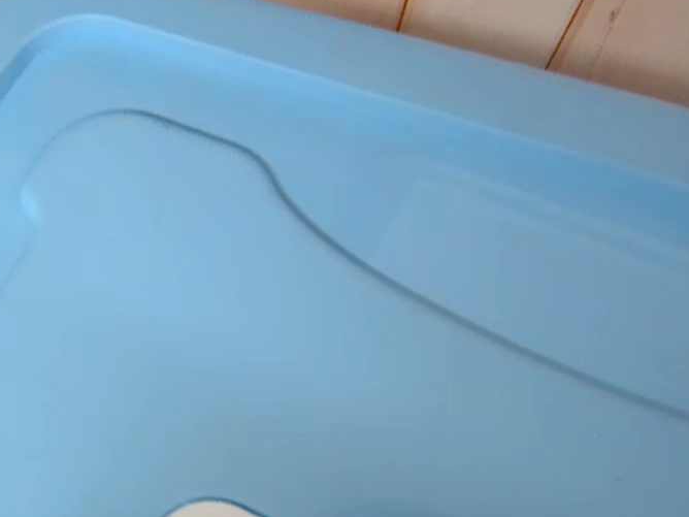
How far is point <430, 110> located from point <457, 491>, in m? 0.074 m
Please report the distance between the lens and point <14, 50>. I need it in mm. 158 mm
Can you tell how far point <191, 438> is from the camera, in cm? 11.9 cm
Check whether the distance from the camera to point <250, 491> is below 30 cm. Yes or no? yes
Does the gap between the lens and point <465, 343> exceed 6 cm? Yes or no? yes
